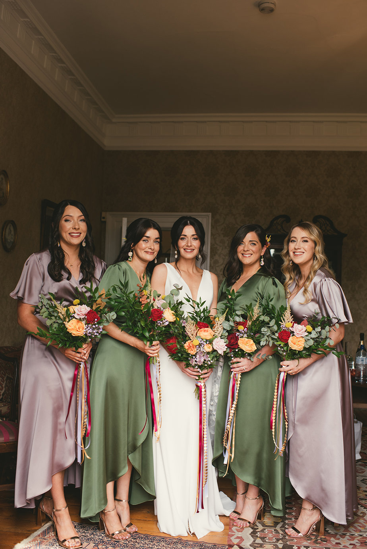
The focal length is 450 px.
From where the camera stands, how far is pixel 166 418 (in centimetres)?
285

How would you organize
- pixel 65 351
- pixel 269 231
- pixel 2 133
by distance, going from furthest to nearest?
pixel 269 231, pixel 2 133, pixel 65 351

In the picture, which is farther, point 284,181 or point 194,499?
point 284,181

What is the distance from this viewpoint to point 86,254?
9.50 feet

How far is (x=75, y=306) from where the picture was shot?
2525 mm

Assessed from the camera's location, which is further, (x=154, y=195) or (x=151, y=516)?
(x=154, y=195)

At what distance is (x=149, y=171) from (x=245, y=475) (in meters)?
5.01

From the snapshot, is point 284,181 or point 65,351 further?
point 284,181

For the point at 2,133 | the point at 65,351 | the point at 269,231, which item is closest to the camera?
the point at 65,351

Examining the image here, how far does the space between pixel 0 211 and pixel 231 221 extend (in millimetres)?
3470

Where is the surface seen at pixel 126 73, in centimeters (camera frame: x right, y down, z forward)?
(-68, -242, 542)

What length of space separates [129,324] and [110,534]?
124cm

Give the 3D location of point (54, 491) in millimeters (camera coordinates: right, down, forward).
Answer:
(-749, 1260, 2621)

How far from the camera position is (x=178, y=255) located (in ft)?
10.4

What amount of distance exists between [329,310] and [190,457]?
4.11 feet

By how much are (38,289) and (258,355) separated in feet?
4.59

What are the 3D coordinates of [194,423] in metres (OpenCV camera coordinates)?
(0.07, 0.93, 2.83)

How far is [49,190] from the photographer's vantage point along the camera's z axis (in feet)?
17.0

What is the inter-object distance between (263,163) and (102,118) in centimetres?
247

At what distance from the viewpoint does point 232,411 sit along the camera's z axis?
283cm

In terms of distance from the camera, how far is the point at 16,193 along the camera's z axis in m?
4.43

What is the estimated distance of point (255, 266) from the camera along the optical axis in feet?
10.2

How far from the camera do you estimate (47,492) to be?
2.81m
